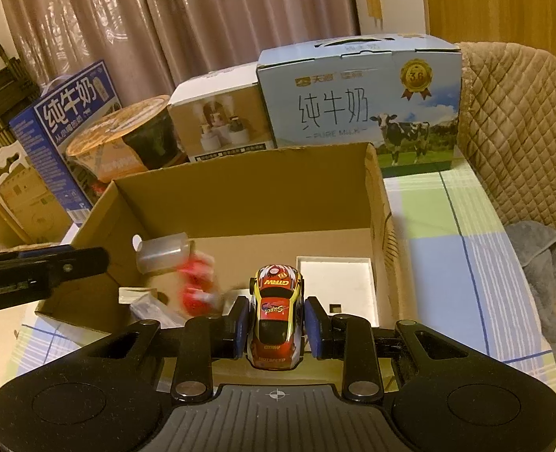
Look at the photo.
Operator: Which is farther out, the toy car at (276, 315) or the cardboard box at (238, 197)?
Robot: The cardboard box.
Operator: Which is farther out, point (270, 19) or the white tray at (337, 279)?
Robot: Point (270, 19).
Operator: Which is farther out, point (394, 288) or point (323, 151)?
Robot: Point (323, 151).
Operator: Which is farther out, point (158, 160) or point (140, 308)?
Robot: Point (158, 160).
